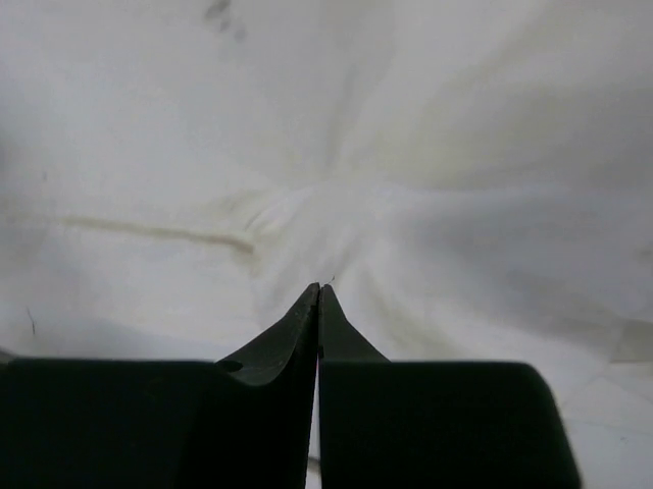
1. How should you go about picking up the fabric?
Pinch a raised fold gently and lift slowly so the fabric doesn't snag or stretch.
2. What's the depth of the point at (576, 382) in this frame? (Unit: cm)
20.7 cm
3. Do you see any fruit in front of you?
No, there isn't any fruit in view.
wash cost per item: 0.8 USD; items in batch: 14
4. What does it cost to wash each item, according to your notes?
Washing costs 0.8 USD per item.
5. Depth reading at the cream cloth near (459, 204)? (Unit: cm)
18.1 cm
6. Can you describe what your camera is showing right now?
A rumpled whitish cloth fills most of the view, with the dark jaws of my gripper at the bottom edge.
